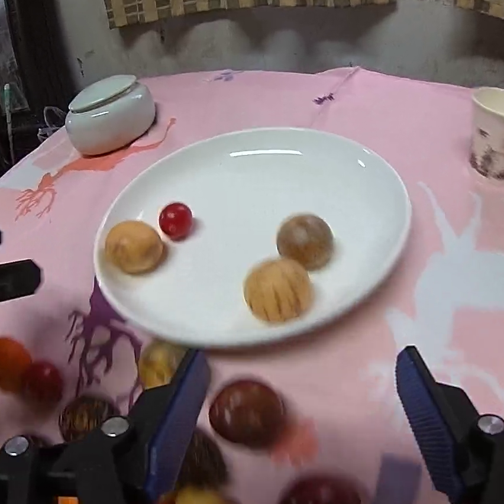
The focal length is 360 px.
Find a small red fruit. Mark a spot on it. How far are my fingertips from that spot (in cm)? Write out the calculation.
Where the fingertips would meet: at (307, 361), depth ≈ 12.9 cm
Small red fruit: at (176, 220), depth ≈ 28.3 cm
Ahead = object depth - fingertip depth = 28.3 - 12.9 = 15.4 cm
Right of the fingertips ≈ -10.5 cm
Down from the fingertips ≈ -7.0 cm
Straight-line distance = sqrt(ahead^2 + right^2 + down^2) = sqrt(15.4^2 + (-10.5)^2 + (-7.0)^2) = 19.9 cm
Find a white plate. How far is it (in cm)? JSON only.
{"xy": [250, 177], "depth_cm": 34.9}
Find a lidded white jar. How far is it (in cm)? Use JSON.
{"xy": [111, 113], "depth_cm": 40.7}
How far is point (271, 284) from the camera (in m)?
0.21
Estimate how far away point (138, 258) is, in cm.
25.2
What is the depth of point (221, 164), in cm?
36.0
